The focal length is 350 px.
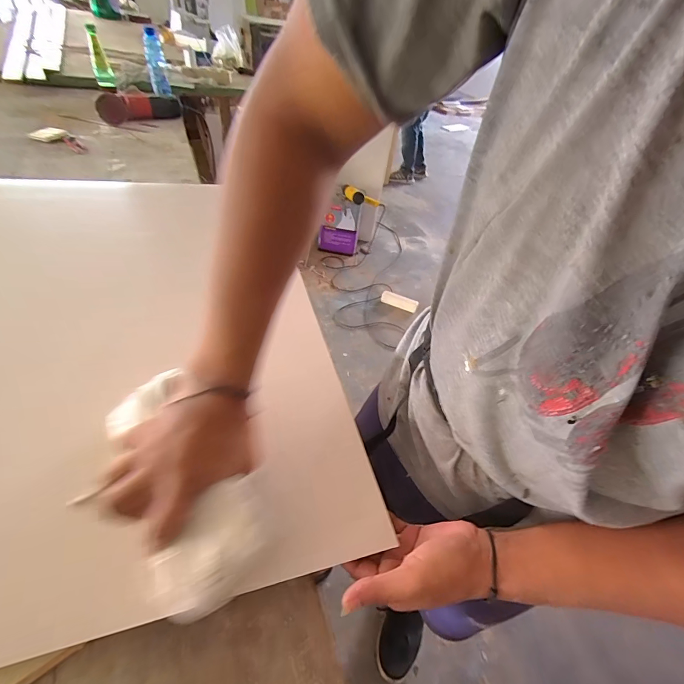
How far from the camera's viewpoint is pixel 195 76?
4.990 ft

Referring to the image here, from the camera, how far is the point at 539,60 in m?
0.146

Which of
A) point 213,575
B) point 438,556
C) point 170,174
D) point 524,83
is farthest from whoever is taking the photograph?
point 170,174

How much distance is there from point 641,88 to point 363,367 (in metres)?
1.485

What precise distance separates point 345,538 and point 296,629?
81 millimetres

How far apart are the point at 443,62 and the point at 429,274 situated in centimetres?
204.0

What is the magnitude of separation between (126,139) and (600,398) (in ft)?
4.416

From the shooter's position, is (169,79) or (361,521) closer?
(361,521)

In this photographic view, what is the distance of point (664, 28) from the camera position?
11.0cm

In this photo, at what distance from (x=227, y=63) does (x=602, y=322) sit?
2.433 metres

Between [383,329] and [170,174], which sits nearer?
[170,174]

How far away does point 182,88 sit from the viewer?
148.8cm

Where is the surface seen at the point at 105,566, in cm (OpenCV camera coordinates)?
(-18.2, 17.3, 27.3)

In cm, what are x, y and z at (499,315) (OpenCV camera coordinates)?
(9.2, -1.5, 20.8)

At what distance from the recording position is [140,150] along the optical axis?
1018mm

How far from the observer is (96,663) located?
0.882 ft

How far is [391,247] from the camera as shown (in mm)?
2482

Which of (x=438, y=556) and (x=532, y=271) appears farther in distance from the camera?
(x=438, y=556)

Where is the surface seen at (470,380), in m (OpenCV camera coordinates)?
(0.091, 0.027, 0.251)

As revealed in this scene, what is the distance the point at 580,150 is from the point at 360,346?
1.584m

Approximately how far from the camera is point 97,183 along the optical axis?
0.741 m

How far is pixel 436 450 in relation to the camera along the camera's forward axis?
0.370 meters

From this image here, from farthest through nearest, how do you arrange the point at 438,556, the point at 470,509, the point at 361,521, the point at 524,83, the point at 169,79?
the point at 169,79, the point at 470,509, the point at 361,521, the point at 438,556, the point at 524,83
